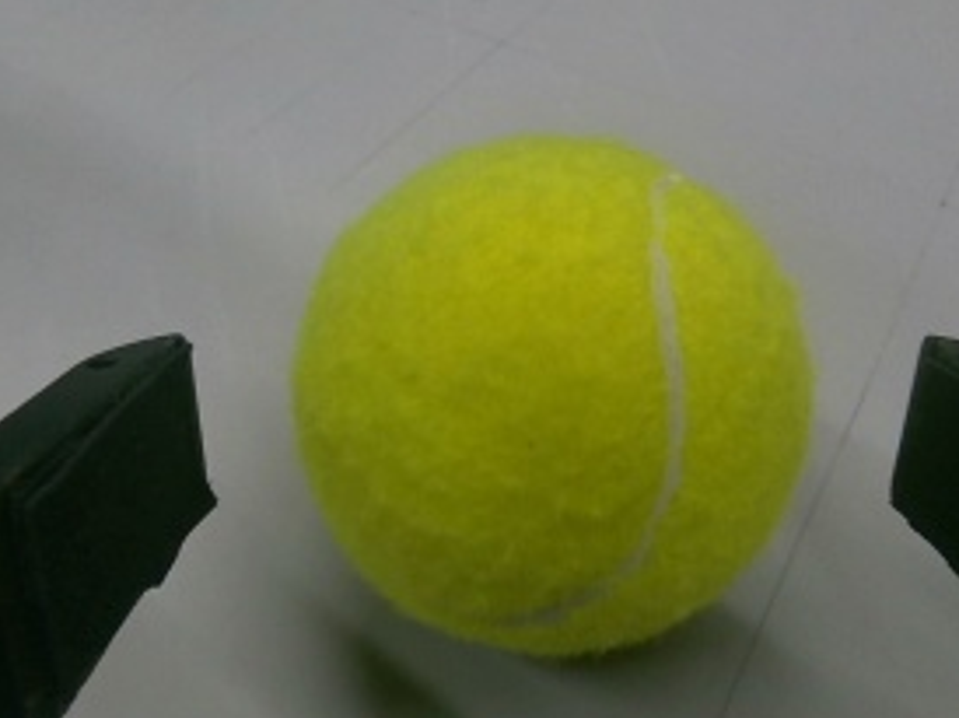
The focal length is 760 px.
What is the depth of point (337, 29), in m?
0.214
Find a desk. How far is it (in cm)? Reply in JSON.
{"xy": [92, 138], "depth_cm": 18.6}
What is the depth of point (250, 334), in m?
0.150
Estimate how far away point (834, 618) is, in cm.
11.7
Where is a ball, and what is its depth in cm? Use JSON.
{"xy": [554, 390], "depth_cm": 7.1}
